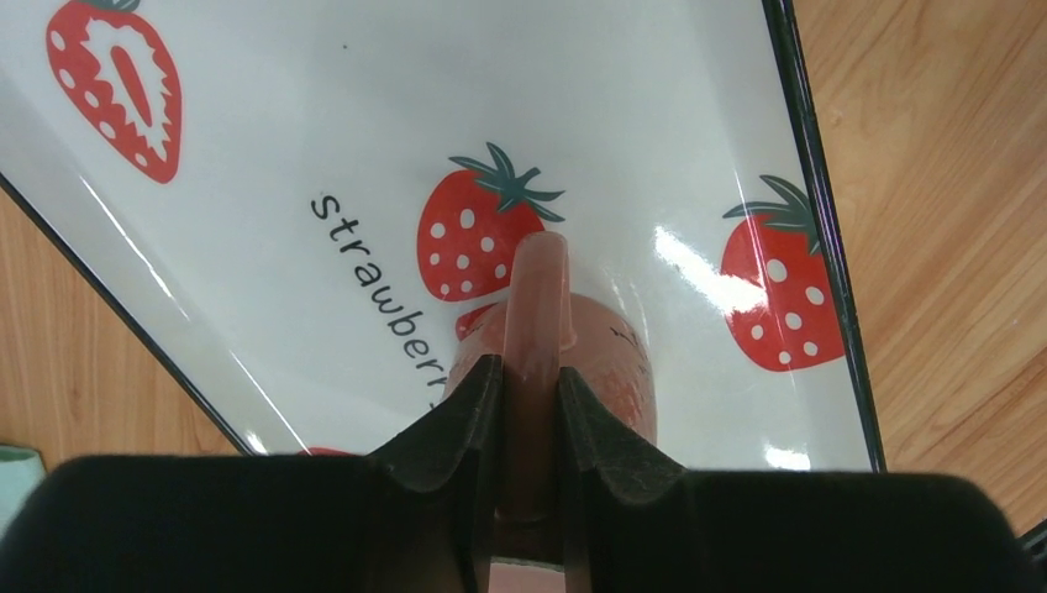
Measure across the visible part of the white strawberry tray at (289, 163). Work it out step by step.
Real size ≈ 28.5 cm
Edges: (51, 234), (837, 234)
Size in pixels = 837 − 51 = 786 px
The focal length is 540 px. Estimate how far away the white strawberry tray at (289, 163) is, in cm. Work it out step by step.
Depth = focal length × real size ÷ size in pixels = 540 × 28.5 ÷ 786 = 19.6 cm
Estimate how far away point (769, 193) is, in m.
0.175
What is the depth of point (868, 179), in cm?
17.5
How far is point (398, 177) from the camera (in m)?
0.191
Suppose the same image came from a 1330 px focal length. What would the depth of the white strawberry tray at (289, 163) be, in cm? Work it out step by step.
Depth = focal length × real size ÷ size in pixels = 1330 × 28.5 ÷ 786 = 48.2 cm
